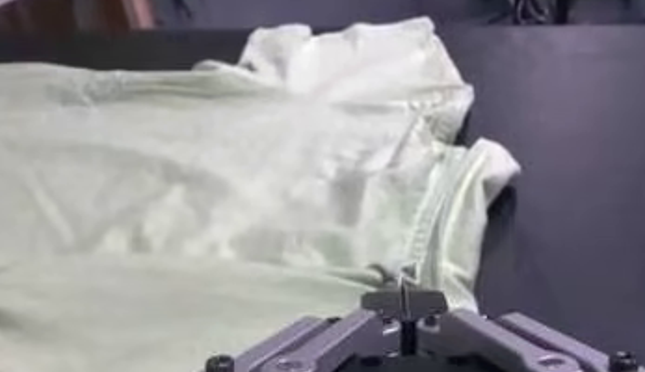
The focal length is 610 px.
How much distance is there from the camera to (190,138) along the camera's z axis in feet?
1.284

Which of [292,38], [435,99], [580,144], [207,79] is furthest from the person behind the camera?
[292,38]

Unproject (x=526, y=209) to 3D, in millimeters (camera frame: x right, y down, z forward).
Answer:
(102, 11, 298)

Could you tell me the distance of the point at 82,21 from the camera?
4.071ft

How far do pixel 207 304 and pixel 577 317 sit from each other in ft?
0.493

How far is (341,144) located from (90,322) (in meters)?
0.170

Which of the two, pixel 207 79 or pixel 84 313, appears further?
pixel 207 79

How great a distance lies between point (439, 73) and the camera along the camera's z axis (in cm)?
43.5

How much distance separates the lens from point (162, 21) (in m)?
3.287

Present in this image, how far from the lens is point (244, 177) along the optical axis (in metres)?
0.345

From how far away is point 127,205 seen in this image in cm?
33.6

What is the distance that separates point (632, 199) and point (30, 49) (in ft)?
1.751

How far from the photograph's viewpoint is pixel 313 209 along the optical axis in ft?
1.019

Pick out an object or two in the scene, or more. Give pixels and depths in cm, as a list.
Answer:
- shirt (110, 212): 33.2 cm

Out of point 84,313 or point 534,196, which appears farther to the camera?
point 534,196

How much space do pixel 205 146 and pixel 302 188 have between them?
83 millimetres

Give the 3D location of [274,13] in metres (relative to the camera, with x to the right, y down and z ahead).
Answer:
(-0.253, -0.920, 3.251)

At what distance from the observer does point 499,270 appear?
26.6cm
